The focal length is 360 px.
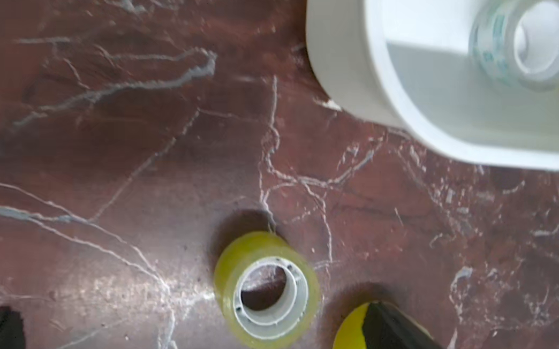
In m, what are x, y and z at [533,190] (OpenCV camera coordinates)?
(0.140, 0.005, 0.252)

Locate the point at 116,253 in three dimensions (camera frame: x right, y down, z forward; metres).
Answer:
(-0.074, 0.034, 0.159)

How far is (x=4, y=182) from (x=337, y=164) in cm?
15.7

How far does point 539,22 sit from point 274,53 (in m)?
0.139

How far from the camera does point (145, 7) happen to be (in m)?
0.143

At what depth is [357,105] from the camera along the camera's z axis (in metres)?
0.160

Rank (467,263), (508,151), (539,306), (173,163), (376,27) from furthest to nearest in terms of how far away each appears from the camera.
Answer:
(539,306) → (467,263) → (173,163) → (508,151) → (376,27)

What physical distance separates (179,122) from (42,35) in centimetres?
6.9

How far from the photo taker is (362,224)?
20.9 centimetres

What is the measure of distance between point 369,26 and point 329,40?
33mm

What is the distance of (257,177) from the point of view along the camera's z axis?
18.0cm

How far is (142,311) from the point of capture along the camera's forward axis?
169 millimetres

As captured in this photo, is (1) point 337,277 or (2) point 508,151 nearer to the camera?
(2) point 508,151

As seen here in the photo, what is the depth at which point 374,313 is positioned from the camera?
0.107m

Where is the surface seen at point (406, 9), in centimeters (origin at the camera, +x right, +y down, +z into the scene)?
(6.2, -7.9, 19.3)

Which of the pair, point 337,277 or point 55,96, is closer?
point 55,96

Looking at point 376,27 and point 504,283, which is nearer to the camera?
point 376,27

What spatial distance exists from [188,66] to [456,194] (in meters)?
0.162

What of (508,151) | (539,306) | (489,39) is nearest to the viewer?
(508,151)

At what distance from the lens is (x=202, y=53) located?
0.157 meters

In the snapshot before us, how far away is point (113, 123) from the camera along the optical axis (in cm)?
14.7

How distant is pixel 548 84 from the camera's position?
0.212 m

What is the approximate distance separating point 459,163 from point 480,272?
0.061 m
